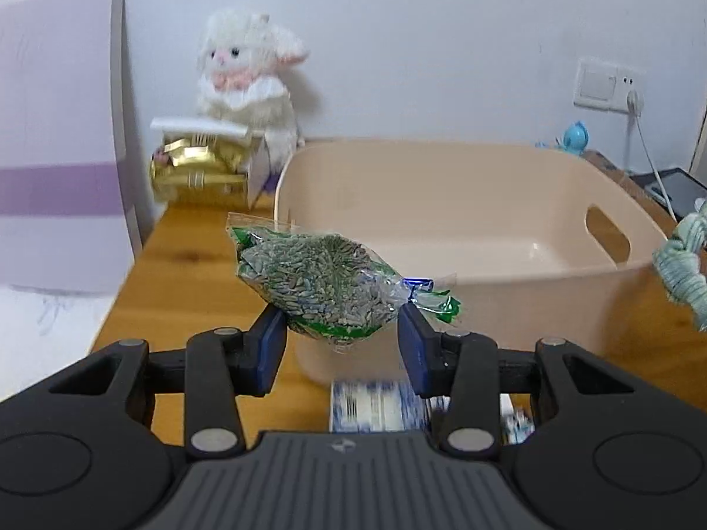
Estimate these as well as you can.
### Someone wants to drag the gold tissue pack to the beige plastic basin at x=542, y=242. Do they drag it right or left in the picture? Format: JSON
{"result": "right"}

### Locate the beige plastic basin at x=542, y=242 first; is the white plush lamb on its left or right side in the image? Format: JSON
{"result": "left"}

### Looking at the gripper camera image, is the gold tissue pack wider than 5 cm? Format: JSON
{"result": true}

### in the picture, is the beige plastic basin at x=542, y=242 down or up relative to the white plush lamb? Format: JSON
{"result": "down"}

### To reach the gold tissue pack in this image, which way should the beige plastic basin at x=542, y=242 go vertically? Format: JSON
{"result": "up"}

